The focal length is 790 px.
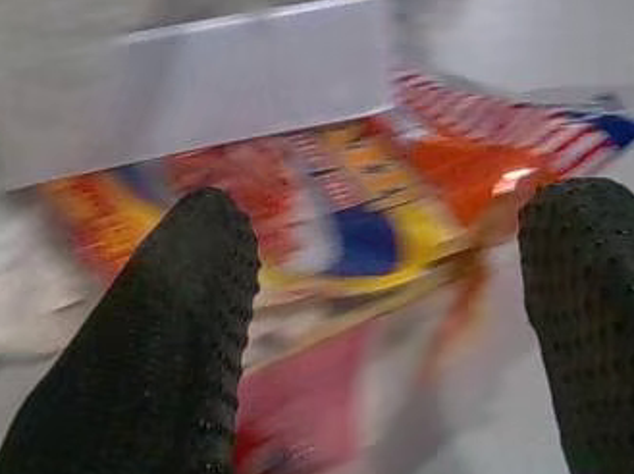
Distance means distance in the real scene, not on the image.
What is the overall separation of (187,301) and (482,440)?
9.9cm

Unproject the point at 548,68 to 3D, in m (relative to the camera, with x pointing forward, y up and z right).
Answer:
(0.260, 0.057, 0.078)

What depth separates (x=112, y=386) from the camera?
66mm

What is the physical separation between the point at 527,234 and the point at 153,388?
5.9 cm

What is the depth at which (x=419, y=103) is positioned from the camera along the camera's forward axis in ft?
0.65

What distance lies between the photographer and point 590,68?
0.856 feet

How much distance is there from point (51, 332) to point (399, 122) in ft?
0.31

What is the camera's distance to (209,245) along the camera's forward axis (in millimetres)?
86

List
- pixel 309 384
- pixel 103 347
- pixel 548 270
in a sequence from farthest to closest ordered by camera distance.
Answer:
pixel 309 384, pixel 548 270, pixel 103 347

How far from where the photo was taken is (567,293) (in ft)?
0.30

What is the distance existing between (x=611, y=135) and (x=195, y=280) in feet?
0.40

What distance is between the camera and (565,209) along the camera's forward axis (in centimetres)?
9.2

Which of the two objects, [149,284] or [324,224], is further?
[324,224]

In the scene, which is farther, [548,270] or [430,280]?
[430,280]

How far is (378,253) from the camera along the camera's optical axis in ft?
0.56

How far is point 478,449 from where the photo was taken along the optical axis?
0.510 ft

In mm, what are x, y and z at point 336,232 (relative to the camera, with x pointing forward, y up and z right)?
(176, 1, 4)

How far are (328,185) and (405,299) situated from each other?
0.03m

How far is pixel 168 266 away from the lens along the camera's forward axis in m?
0.08

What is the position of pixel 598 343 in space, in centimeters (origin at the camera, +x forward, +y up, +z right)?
(8.0, -1.1, 2.9)

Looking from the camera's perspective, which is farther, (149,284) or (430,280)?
(430,280)

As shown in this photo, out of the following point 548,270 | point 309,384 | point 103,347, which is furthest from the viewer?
point 309,384
